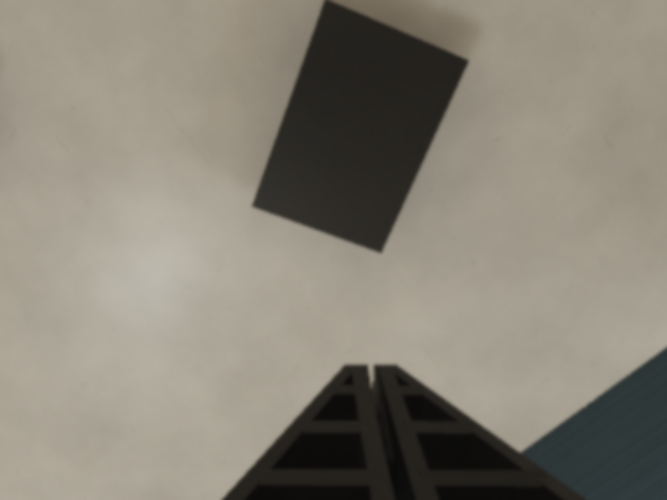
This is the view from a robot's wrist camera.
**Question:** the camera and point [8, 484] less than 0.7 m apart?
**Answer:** Yes.

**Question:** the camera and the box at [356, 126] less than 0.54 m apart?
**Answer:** Yes.

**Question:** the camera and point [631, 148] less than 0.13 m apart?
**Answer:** No.

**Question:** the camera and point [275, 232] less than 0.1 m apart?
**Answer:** No.

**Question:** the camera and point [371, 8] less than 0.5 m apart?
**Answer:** Yes.

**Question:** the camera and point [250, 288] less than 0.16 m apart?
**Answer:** No.

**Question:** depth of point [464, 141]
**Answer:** Approximately 0.280 m.

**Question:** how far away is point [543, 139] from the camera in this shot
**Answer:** Approximately 0.281 m.

